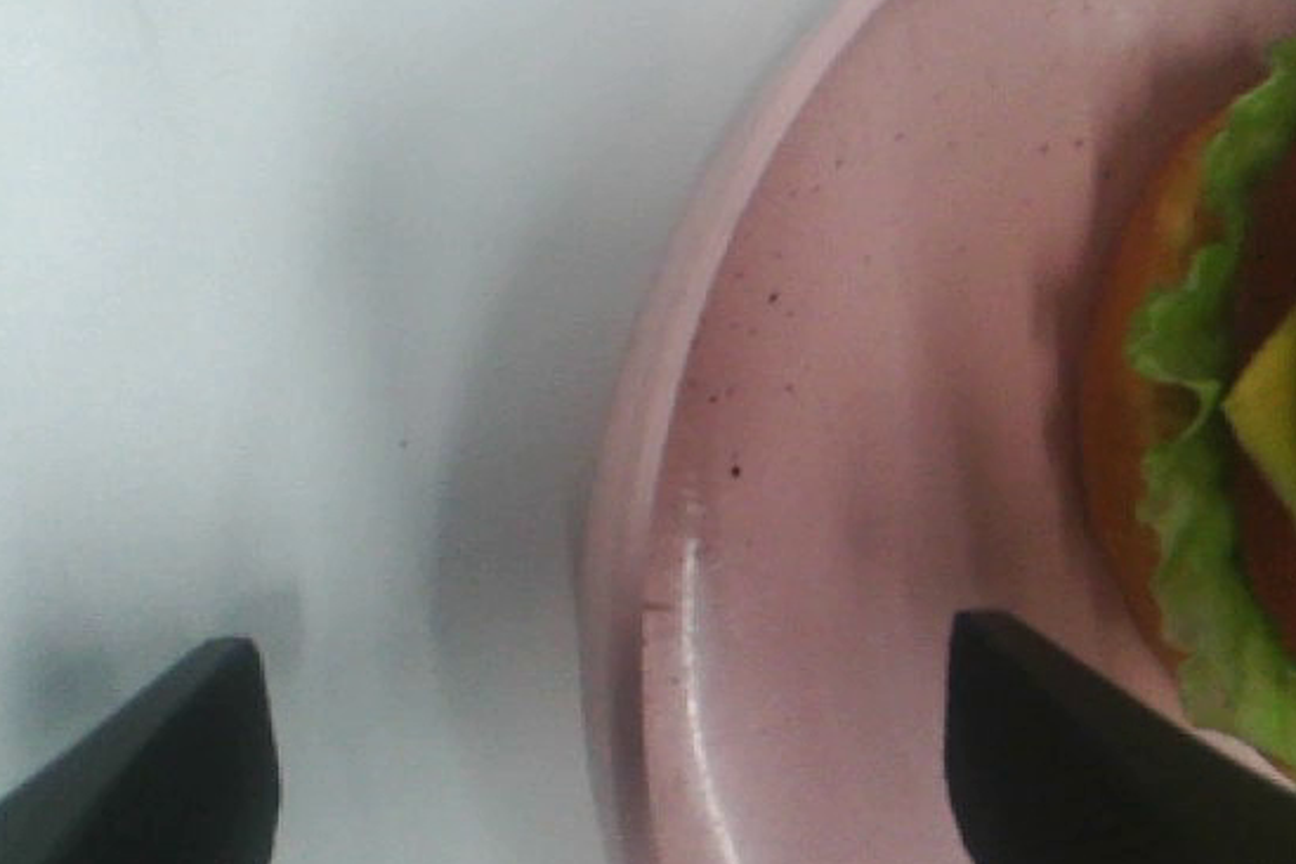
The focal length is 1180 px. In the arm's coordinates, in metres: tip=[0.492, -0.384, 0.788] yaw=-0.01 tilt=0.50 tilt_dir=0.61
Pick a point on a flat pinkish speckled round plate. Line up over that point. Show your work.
Flat pinkish speckled round plate: pixel (853, 541)
Spot straight below the gripper: (488, 630)
Gap right in the picture ≈ 0.051 m
Gap up in the picture ≈ 0.009 m
Picture right, in the arm's axes = (cos(yaw), sin(yaw)) = (cos(-0.01), sin(-0.01)) = (1.000, -0.010)
Picture up, in the arm's axes = (-sin(yaw), cos(yaw)) = (0.010, 1.000)
Move = gap right * picture right + gap up * picture up = 0.051 * (1.000, -0.010) + 0.009 * (0.010, 1.000) = (0.051, 0.008) m
Goal = tip + move = (0.492, -0.384) + (0.051, 0.008) = (0.543, -0.376) m
Distance to move = sqrt(0.051^2 + 0.008^2) = 0.052 m
Already lined up (within 0.02 m)? 0.052 >= 0.02, so no
